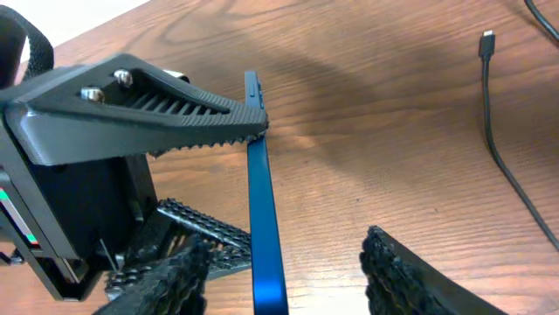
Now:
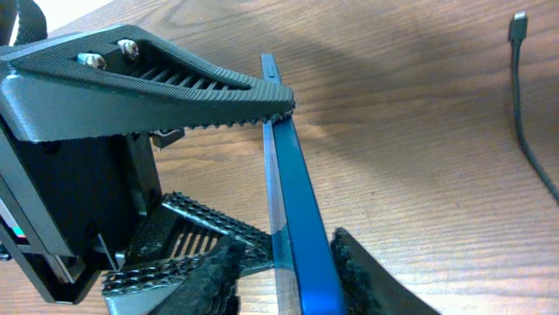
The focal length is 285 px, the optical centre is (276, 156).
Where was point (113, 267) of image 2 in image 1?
[114, 268]
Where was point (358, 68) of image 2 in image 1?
[343, 82]
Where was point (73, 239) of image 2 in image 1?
[79, 244]
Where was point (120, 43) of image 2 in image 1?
[116, 74]
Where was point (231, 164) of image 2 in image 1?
[225, 174]
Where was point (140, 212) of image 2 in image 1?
[137, 217]
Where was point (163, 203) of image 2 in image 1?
[158, 209]
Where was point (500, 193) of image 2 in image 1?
[475, 198]
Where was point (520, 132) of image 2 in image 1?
[491, 141]
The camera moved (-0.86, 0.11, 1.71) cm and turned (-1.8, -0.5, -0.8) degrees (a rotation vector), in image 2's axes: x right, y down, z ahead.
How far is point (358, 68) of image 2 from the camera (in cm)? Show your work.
Match in image 1: (343, 82)
Lens distortion: small
With the camera's turn undone = (343, 82) rotated by (1.8, 0.5, 0.8) degrees = (347, 73)
Shift in x = 347 − 358 = -11 px
Pixels from centre = 347 − 276 = 71 px
Depth = (focal length × move right − pixels from centre × move ahead) ÷ shift = (285 × (-0.86) − 71 × 1.71) ÷ (-11) = (-245.1 − 121.41) ÷ (-11) = -366.51 ÷ (-11) = 33.3 cm
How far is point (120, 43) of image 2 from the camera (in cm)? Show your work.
Match in image 1: (116, 74)
Lens distortion: small
With the camera's turn undone = (116, 74) rotated by (1.8, 0.5, 0.8) degrees = (119, 62)
Shift in y = 62 − 43 = 19 px
Pixels from centre = 62 − 156 = -94 px
Depth = (focal length × move down − pixels from centre × move ahead) ÷ shift = (285 × 0.11 − (-94) × 1.71) ÷ 19 = (31.35 − (-160.74)) ÷ 19 = 192.09 ÷ 19 = 10.1 cm
